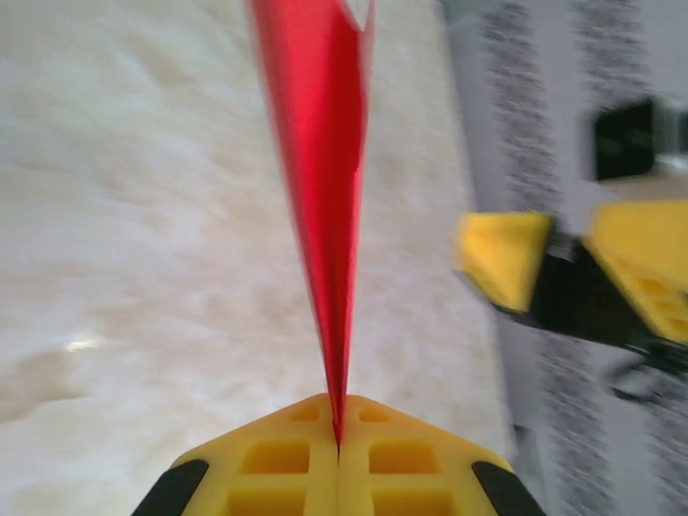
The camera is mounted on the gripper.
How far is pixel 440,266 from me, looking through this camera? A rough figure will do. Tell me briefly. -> Relative to the camera, pixel 440,266 sits at a depth of 53 cm.
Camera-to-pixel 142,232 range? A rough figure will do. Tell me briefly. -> Relative to the camera, pixel 142,232 sits at a depth of 24 cm.
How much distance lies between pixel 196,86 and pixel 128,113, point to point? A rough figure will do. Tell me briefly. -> The distance of pixel 196,86 from pixel 128,113 is about 6 cm.
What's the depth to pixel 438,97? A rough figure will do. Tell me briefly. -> The camera sees pixel 438,97 at a depth of 60 cm.
